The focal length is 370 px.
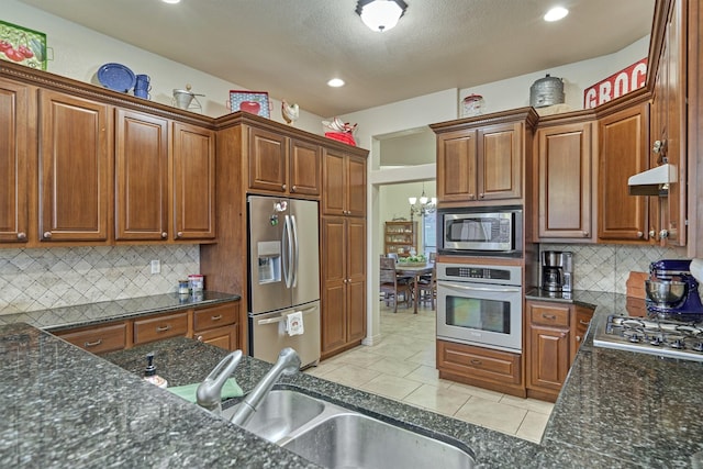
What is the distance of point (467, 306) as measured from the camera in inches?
135

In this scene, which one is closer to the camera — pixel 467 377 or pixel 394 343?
pixel 467 377

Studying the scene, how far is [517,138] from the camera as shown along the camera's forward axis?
128 inches

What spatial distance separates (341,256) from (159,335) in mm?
2046

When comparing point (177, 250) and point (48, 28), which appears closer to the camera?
point (48, 28)

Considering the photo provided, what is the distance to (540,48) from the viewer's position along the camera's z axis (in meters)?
3.18

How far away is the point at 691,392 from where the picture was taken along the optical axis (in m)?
1.21

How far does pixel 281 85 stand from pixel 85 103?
1.85 metres

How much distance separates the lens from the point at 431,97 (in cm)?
418

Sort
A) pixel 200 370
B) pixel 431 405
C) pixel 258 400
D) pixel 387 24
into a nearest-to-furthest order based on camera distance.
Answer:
pixel 258 400 → pixel 200 370 → pixel 387 24 → pixel 431 405

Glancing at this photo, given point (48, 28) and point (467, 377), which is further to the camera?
point (467, 377)

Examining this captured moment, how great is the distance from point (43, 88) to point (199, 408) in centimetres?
270

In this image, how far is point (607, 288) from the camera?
3.31 m

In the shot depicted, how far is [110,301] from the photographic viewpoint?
294 centimetres

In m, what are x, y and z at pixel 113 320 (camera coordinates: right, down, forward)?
(-1.57, 0.57, 2.45)

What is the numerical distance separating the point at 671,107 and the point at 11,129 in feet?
11.1

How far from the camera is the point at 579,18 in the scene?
2.72 m

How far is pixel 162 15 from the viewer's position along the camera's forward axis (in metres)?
2.64

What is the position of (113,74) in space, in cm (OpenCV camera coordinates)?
(-182, -123, 284)

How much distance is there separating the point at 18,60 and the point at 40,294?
5.08 ft

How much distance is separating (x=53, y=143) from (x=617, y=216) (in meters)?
4.12

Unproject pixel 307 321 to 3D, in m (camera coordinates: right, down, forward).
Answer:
(-0.44, 0.87, 3.69)

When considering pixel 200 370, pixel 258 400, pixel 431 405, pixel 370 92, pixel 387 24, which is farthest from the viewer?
pixel 370 92
